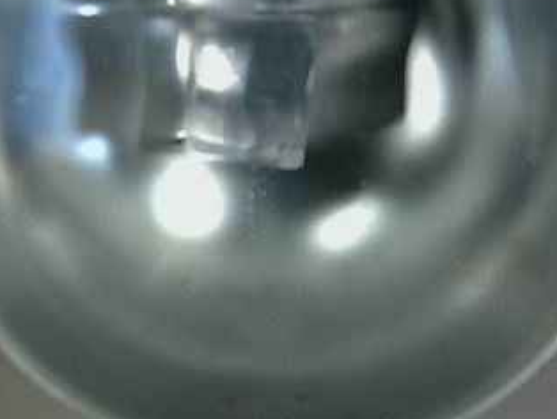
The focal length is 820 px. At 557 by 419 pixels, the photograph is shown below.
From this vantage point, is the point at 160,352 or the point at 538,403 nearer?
the point at 160,352

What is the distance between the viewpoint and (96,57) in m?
0.17

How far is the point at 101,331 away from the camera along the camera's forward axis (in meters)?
0.14

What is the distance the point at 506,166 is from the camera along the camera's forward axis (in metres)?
0.18

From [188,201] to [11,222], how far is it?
3.4 centimetres

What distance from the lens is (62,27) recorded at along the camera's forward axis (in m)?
0.17

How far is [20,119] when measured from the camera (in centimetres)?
15.8

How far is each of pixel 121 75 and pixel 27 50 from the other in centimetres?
1.9

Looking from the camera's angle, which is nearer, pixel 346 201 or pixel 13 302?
pixel 13 302

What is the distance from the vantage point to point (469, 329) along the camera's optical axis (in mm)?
166

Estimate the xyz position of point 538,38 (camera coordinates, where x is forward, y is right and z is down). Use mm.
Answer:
(201, 61, -40)

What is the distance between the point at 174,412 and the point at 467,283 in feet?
0.24

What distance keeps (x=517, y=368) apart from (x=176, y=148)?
76 millimetres

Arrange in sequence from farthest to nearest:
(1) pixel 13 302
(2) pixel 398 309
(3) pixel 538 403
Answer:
1. (3) pixel 538 403
2. (2) pixel 398 309
3. (1) pixel 13 302

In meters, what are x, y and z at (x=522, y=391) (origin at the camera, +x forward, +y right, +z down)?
(0.411, 0.118, 0.089)

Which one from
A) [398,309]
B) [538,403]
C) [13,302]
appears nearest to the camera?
[13,302]

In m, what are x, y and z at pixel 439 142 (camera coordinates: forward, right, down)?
(0.183, 0.035, -0.014)

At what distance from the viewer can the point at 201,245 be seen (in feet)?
0.52

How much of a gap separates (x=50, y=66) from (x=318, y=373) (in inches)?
3.17

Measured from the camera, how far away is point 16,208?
0.15m

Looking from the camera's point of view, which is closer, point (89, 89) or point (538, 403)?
point (89, 89)

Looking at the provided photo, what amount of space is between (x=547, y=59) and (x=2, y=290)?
0.447 feet

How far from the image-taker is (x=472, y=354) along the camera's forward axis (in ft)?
0.53
